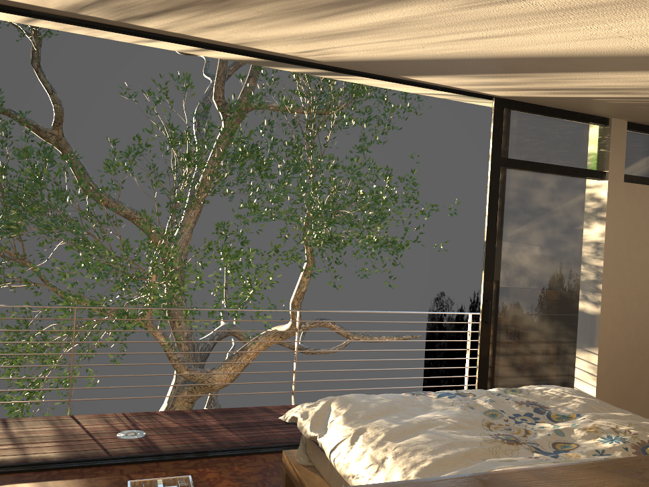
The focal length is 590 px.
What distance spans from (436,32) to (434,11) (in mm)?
345

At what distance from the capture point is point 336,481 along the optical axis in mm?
2538

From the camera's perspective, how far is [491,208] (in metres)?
4.24

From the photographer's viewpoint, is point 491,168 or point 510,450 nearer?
point 510,450

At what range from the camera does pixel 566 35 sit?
221 centimetres

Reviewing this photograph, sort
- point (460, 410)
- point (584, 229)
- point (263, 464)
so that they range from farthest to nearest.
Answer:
point (584, 229) > point (263, 464) > point (460, 410)

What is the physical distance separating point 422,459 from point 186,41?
107 inches

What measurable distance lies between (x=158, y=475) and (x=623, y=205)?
3.88 metres

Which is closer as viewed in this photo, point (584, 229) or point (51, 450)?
point (51, 450)

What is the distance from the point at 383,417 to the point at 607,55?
185 centimetres

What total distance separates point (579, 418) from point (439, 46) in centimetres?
185

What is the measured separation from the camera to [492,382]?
4.28 metres

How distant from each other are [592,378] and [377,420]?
2772 millimetres

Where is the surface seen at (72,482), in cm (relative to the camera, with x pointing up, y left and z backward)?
(-126, 132, -323)

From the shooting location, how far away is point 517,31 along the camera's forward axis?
2245mm

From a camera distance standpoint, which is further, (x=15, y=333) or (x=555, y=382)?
(x=15, y=333)

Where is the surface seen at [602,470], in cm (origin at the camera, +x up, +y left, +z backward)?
(-40, -49, -102)

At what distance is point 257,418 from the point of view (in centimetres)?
446

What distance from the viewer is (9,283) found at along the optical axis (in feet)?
32.4

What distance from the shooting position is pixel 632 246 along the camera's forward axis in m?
4.64

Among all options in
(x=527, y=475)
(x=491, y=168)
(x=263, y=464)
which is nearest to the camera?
(x=527, y=475)

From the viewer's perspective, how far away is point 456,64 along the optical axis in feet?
10.3

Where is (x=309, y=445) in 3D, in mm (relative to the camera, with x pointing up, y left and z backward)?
(-986, 73, -2911)
